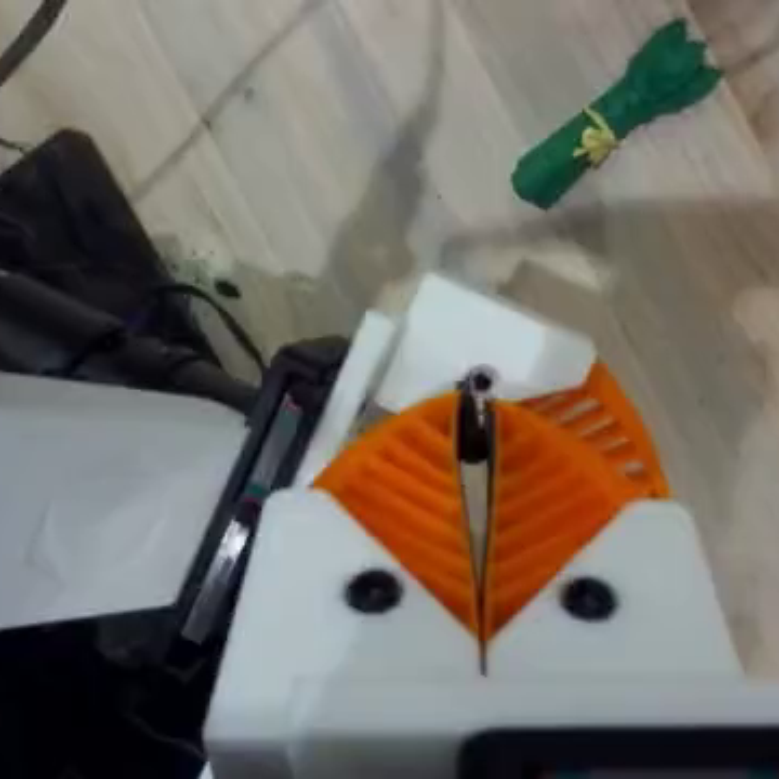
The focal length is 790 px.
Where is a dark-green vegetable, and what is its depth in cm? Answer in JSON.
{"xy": [613, 113], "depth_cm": 34.5}
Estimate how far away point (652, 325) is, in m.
0.377
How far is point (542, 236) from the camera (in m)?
0.380
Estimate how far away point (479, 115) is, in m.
0.375
